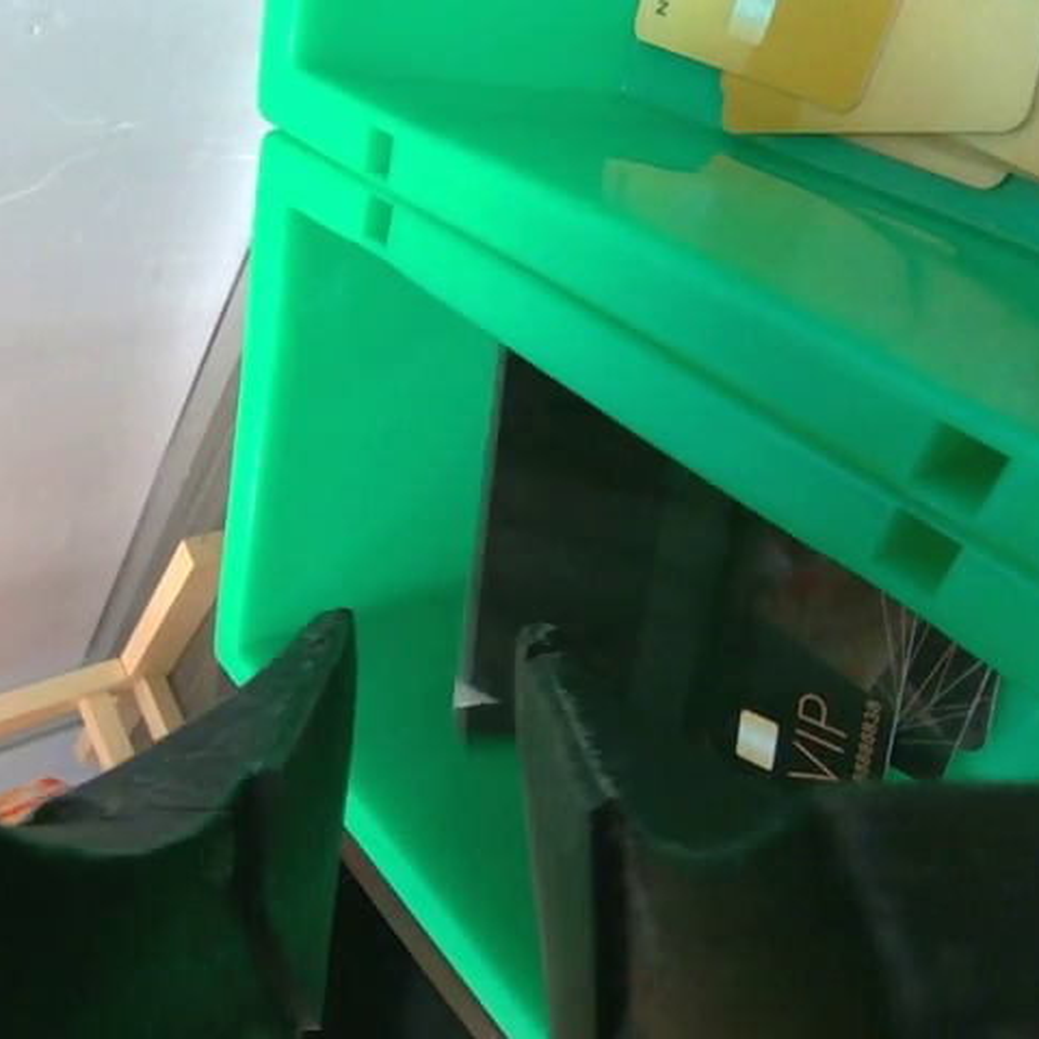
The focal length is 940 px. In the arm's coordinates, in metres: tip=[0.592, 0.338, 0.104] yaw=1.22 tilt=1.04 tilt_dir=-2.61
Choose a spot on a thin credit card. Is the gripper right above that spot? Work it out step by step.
Thin credit card: pixel (951, 85)
Going straight down, the gripper lands at: (672, 570)
Offset right in the picture ~ 0.037 m
Offset up in the picture ~ 0.084 m
Picture right, in the arm's axes = (cos(yaw), sin(yaw)) = (cos(1.22), sin(1.22)) = (0.344, 0.939)
Picture up, in the arm's axes = (-sin(yaw), cos(yaw)) = (-0.939, 0.344)
Move = offset right * picture right + offset up * picture up = 0.037 * (0.344, 0.939) + 0.084 * (-0.939, 0.344) = (-0.066, 0.064) m
Target = tip + move = (0.592, 0.338) + (-0.066, 0.064) = (0.526, 0.402) m
Distance to move = sqrt((-0.066)**2 + 0.064**2) = 0.092 m
Lined up (within 0.02 m)? 0.092 >= 0.02, so no
